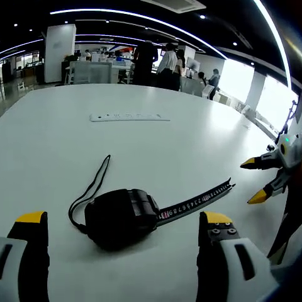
### Could you estimate how far the case at column 121, row 217 is from the camera (centimeters)?
10.7 cm

### Need the farther of pixel column 191, row 55 and pixel column 60, row 59 from the camera.
pixel column 191, row 55

### Give the 3D distance separating pixel column 136, row 144 and the case at column 121, row 217. Report lengths in centimeters.
23.6 cm

### Pixel column 85, row 165: less than 10 cm from camera?
no

### Find how much deeper pixel column 132, row 74 is than pixel column 57, row 109 in this image. Report lengths in centimeters.
229.5 cm

### Under 10 cm from the camera, pixel column 153, row 160?
no

### For this image, determine the depth of pixel column 136, row 144. Report lengths in centimeters.
33.1 cm

